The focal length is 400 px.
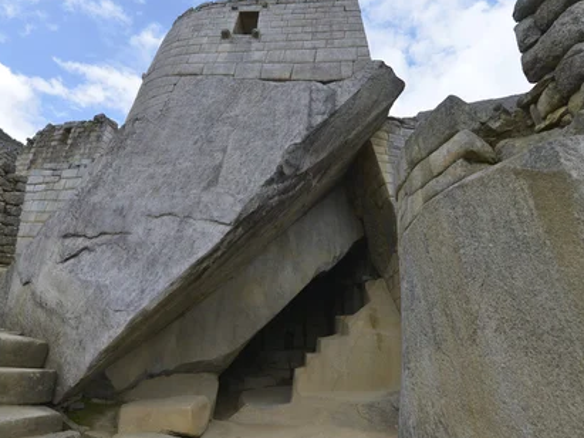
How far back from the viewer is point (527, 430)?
1.46 meters

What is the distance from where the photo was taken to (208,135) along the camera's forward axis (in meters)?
3.89

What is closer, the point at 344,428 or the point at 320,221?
the point at 344,428

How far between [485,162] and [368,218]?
10.7ft

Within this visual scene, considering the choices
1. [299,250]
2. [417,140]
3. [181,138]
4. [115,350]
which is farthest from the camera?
[299,250]

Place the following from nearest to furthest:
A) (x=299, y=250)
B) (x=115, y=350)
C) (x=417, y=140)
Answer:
1. (x=417, y=140)
2. (x=115, y=350)
3. (x=299, y=250)

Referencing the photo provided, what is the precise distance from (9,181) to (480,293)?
21.6 feet

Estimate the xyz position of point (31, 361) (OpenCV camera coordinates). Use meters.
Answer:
(-2.00, 1.09, 3.06)

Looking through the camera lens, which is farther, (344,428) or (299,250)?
(299,250)

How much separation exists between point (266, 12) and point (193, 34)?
1.02 metres

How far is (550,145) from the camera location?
1411 millimetres

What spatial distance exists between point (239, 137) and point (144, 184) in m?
1.00

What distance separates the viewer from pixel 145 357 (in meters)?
3.76

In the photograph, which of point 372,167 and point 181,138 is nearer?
point 181,138

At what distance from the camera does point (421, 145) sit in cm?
226

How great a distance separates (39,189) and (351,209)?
13.8 feet

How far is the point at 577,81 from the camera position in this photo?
154 cm

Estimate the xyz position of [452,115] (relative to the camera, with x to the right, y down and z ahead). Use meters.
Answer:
(0.81, -0.53, 2.03)

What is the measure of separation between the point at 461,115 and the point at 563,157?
2.33 feet

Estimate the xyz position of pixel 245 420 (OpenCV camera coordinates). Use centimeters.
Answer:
(-45, 188, 384)

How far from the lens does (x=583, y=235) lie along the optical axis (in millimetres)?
1305

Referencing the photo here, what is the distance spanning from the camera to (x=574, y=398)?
131 centimetres

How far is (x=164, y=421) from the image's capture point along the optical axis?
318 centimetres
